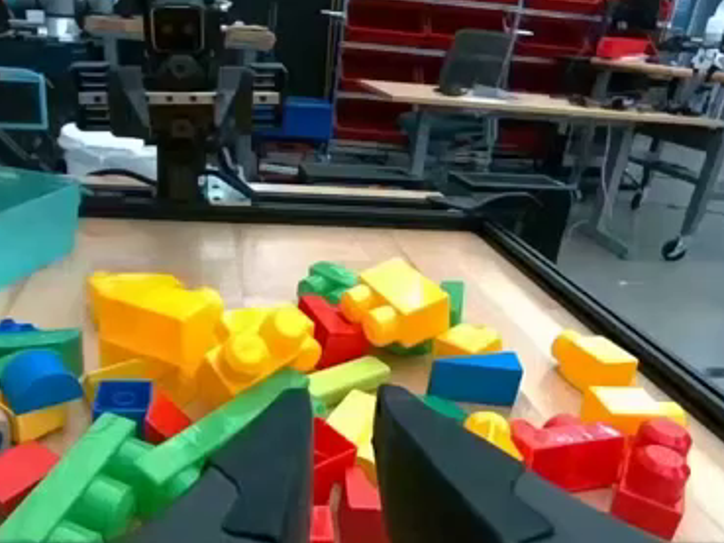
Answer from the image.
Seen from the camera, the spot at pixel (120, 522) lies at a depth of 28 cm.
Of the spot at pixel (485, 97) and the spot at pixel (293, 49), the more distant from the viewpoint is the spot at pixel (293, 49).
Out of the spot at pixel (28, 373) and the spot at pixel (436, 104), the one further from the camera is the spot at pixel (436, 104).
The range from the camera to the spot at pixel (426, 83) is 465 cm.
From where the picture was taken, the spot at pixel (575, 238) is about 388 cm away.
